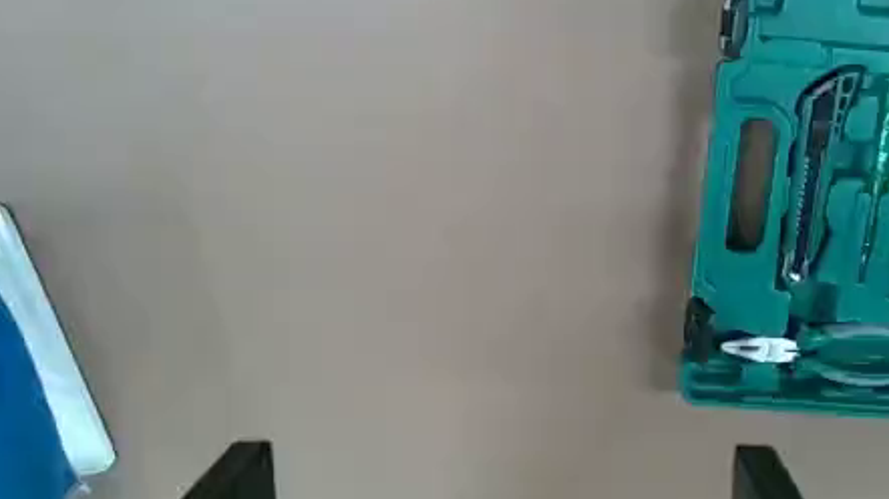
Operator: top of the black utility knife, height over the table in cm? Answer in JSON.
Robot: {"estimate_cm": 2.7}
